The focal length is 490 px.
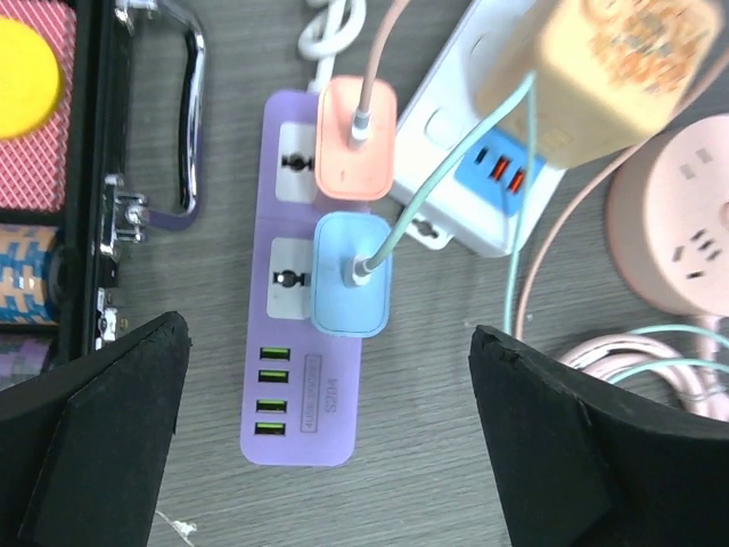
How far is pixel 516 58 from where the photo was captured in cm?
18.2

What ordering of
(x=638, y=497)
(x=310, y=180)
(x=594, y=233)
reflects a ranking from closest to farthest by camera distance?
(x=638, y=497), (x=310, y=180), (x=594, y=233)

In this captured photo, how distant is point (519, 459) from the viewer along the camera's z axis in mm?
110

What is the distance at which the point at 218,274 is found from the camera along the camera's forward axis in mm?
230

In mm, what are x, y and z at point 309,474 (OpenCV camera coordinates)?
(-27, 96, 235)

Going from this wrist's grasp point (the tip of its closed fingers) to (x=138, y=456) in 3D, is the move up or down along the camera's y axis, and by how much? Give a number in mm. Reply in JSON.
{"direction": "down", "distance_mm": 23}

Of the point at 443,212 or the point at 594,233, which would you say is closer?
the point at 443,212

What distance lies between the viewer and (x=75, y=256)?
0.183m

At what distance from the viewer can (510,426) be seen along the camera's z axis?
0.377 ft

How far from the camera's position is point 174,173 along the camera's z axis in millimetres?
227

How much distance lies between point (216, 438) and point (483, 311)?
0.144m

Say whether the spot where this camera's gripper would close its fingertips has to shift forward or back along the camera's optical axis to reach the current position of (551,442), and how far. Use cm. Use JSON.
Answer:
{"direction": "back", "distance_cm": 5.5}

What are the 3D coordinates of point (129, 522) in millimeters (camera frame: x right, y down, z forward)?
(-51, 54, 104)

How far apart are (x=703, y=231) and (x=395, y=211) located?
150 millimetres

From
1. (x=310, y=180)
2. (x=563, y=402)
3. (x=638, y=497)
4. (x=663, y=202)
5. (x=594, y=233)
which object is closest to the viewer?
(x=638, y=497)

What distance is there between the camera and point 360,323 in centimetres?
16.7

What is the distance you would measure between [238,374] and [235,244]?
6.1 centimetres

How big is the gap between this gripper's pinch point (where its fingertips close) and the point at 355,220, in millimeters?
42

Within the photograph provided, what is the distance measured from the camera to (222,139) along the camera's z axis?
9.15 inches

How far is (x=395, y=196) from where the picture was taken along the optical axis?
0.236 metres

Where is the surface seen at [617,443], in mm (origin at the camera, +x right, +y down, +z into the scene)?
(37, 25, 73)

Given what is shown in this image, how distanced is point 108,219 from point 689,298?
0.265 metres

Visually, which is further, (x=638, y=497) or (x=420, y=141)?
(x=420, y=141)

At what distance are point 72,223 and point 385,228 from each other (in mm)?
118

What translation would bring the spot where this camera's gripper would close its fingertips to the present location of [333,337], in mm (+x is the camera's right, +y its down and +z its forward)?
(-3, 8, 59)

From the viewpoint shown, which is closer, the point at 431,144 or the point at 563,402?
the point at 563,402

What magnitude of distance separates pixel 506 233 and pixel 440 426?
101 mm
